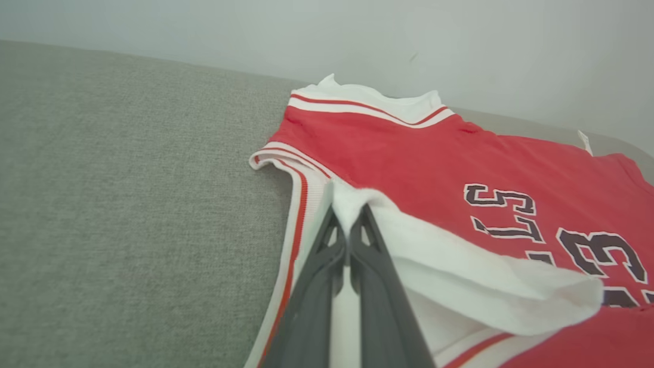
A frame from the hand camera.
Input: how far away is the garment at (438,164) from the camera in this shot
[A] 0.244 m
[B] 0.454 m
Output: [A] 0.244 m
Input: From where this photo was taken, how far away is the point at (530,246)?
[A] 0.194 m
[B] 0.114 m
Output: [A] 0.194 m
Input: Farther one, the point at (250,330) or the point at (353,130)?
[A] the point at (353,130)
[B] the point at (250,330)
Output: [A] the point at (353,130)
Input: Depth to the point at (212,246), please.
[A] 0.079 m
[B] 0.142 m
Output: [B] 0.142 m
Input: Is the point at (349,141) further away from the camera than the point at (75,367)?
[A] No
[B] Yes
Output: [B] Yes
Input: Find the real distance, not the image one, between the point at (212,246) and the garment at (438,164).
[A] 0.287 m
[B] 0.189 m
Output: [B] 0.189 m
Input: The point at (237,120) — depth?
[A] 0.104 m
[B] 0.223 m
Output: [B] 0.223 m
